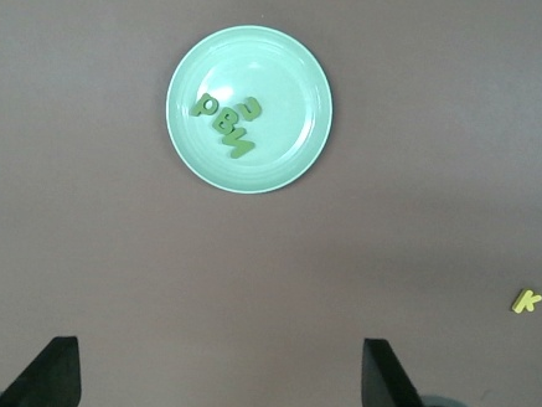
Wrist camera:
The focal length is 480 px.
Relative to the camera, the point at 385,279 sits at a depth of 25 in.
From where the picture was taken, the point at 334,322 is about 25 in away.
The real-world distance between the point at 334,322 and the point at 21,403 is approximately 22 in.
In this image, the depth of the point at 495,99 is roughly 23 in.
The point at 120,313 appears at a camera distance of 25 in.
